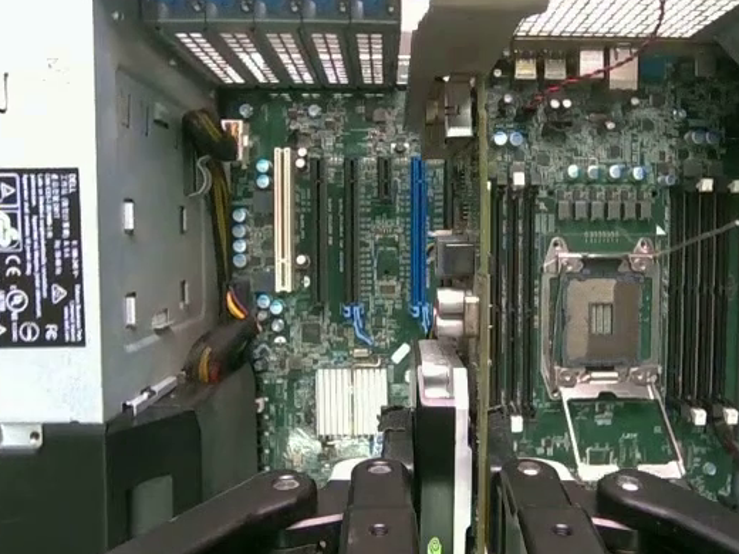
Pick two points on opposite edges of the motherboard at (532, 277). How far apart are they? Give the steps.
Physical size ~ 31.9 cm
Edge pixels: (235, 277), (736, 277)
Size in the image = 736 - 235 = 501 px
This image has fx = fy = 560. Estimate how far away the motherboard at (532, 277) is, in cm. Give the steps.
Depth = focal length * physical size / size in the image = 560 * 31.9 / 501 = 35.7 cm
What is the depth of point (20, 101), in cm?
19.7
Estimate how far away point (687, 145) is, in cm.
35.4
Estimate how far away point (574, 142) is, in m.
0.35
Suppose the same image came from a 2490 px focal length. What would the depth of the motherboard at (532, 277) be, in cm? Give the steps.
Depth = focal length * physical size / size in the image = 2490 * 31.9 / 501 = 158.5 cm
